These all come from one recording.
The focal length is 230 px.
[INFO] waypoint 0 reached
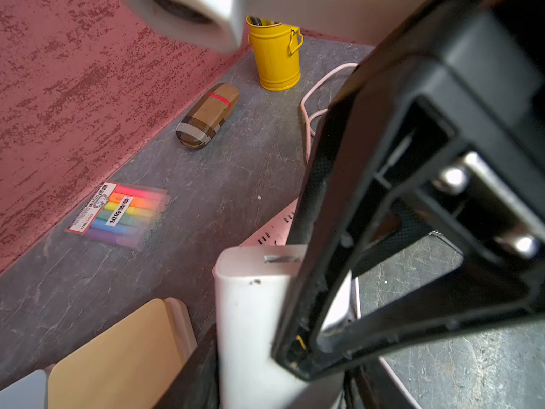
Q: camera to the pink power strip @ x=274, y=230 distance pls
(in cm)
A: 29.1 centimetres
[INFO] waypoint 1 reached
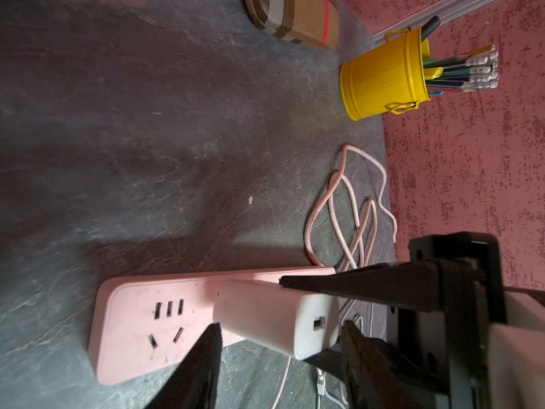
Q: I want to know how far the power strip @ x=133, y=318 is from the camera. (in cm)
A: 11.8 centimetres
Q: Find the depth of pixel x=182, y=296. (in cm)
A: 13.7 centimetres
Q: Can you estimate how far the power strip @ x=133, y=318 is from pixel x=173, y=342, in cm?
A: 2.7 centimetres
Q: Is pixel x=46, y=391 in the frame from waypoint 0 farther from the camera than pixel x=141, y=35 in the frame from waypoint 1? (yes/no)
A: Yes
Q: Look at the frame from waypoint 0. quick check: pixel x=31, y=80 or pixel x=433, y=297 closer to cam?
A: Pixel x=433, y=297
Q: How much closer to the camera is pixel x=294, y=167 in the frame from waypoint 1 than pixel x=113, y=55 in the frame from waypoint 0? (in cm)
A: 12.5 centimetres
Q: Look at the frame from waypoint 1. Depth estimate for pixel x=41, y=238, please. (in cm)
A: 11.6 centimetres
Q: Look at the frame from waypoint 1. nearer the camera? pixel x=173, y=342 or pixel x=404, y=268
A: Pixel x=404, y=268
